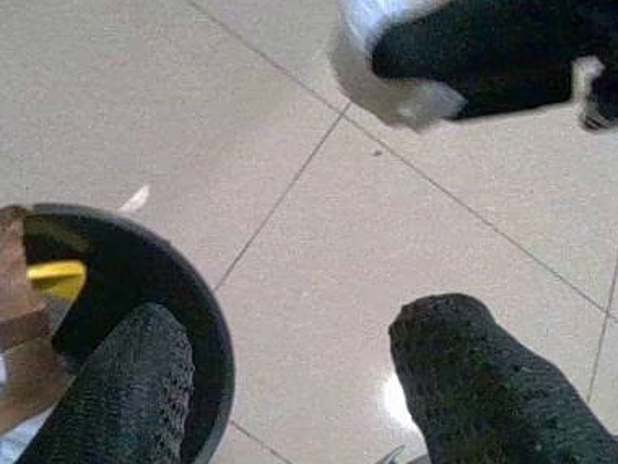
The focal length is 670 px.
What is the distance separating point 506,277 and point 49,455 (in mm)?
1030

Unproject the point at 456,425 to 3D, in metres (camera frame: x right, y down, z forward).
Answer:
(0.018, 0.024, 0.082)

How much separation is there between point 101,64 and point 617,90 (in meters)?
0.81

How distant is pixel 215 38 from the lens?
1.02m

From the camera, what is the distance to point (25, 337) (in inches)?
20.15

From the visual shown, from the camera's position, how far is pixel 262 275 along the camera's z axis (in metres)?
0.85

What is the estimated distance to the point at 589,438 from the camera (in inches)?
2.66

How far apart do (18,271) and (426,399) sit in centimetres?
45.3

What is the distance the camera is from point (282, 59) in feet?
3.49

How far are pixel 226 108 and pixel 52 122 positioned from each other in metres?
0.25

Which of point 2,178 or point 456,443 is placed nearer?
point 456,443

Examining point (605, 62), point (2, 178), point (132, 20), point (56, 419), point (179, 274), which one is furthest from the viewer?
point (132, 20)

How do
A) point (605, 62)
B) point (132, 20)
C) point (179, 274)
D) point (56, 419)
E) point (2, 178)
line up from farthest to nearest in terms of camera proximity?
point (132, 20), point (2, 178), point (179, 274), point (605, 62), point (56, 419)

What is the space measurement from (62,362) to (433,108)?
491mm

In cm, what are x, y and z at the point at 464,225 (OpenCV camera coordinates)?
(23.9, -0.8, 105.7)

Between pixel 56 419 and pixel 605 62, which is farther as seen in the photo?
pixel 605 62

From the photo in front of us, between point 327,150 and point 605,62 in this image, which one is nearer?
point 605,62

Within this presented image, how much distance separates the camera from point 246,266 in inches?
33.37

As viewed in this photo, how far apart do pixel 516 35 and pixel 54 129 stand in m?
0.73

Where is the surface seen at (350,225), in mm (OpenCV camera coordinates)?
(57, -8, 958)

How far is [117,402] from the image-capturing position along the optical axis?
6.9 cm

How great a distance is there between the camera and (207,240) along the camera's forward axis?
2.758 feet

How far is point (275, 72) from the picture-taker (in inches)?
41.09
